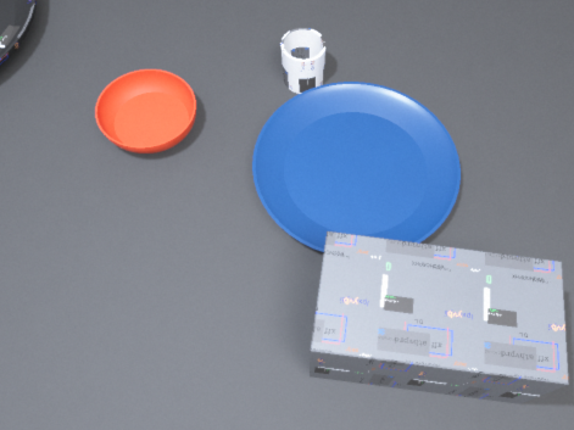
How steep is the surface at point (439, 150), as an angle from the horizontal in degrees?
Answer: 23
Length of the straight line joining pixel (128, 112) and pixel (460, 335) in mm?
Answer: 341
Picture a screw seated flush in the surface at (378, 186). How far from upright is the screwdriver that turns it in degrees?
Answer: 0
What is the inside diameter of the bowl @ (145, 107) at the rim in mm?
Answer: 79
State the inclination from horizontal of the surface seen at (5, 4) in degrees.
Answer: 0
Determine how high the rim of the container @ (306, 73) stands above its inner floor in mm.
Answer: 38
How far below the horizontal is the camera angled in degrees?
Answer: 61
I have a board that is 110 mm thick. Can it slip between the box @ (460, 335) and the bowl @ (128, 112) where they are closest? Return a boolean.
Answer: true
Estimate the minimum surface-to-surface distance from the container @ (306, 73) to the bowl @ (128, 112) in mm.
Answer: 83
